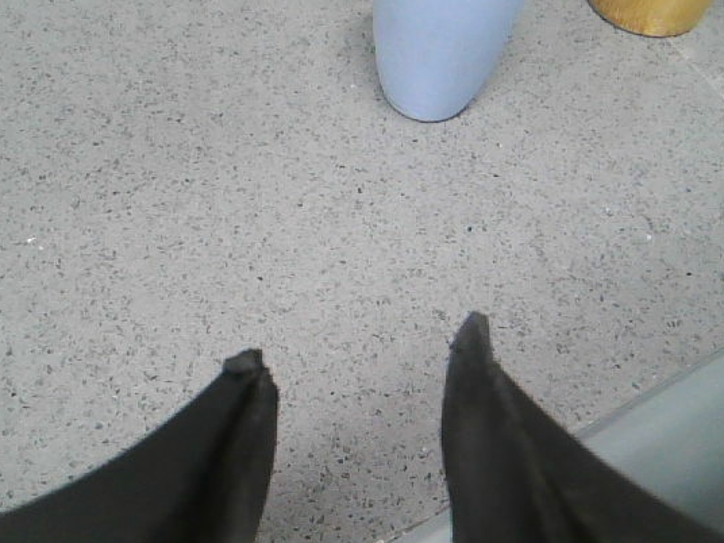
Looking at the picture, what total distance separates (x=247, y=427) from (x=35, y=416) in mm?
229

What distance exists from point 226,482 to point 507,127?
12.88 inches

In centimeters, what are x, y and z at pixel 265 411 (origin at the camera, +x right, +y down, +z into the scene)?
(-1.6, 2.4, 11.5)

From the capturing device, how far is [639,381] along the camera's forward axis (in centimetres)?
31.6

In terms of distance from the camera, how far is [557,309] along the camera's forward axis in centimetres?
33.0

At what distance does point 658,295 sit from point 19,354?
30.7cm

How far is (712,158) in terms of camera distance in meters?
0.380

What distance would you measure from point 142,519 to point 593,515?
4.7 cm

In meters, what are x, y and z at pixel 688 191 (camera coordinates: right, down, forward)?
(0.182, -0.045, 0.368)

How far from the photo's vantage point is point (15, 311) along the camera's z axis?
0.312m

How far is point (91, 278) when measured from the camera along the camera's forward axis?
32.1cm

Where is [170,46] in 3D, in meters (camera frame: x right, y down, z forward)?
(-0.113, -0.133, 0.391)

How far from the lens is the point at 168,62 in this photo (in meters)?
0.386

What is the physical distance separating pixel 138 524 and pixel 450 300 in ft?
0.880

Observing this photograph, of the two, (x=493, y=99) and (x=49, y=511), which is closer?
(x=49, y=511)

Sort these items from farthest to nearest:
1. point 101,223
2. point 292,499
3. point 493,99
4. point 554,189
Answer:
1. point 493,99
2. point 554,189
3. point 101,223
4. point 292,499

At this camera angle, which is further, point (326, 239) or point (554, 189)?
point (554, 189)

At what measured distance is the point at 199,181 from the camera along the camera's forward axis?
0.350m

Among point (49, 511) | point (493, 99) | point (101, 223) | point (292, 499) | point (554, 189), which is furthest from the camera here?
point (493, 99)

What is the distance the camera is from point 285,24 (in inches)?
15.99

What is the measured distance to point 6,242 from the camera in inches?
12.87

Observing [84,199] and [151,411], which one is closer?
[151,411]

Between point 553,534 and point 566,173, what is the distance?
12.52 inches
